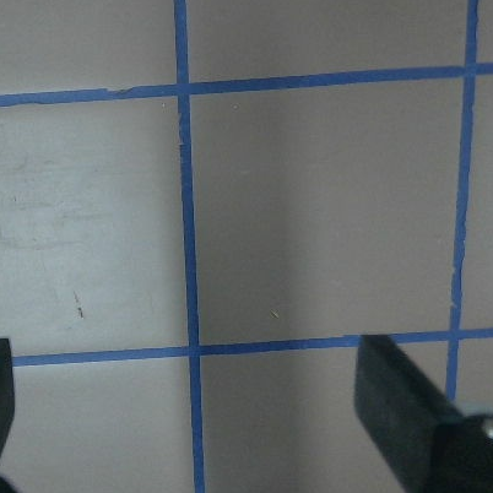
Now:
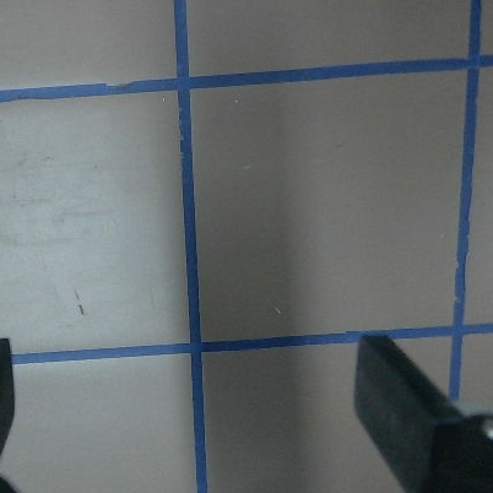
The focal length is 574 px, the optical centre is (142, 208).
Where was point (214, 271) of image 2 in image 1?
[212, 275]
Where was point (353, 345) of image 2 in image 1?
[352, 348]
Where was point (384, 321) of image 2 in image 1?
[381, 326]
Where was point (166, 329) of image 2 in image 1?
[164, 332]
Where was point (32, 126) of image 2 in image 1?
[33, 131]
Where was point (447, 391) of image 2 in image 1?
[444, 393]
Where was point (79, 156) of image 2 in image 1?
[79, 160]
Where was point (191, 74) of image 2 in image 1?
[191, 80]
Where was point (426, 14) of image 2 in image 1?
[423, 22]
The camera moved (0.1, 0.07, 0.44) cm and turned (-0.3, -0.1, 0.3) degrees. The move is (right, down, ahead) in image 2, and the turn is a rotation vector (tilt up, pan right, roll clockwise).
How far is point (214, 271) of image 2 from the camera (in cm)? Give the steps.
Same point in image 1: (212, 275)
Lens distortion: small
Corrected for the turn = (212, 275) rotated by (0.3, 0.1, -0.3) degrees = (213, 272)
Parallax in x = 213 - 214 = -1 px, too small to triangulate
Depth by eye ≈ 51.2 cm
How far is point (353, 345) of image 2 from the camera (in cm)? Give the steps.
Same point in image 1: (352, 348)
Lens distortion: small
Corrected for the turn = (352, 348) rotated by (0.3, 0.1, -0.3) degrees = (354, 344)
Parallax in x = 354 - 353 = 1 px, too small to triangulate
Depth by eye ≈ 52.7 cm
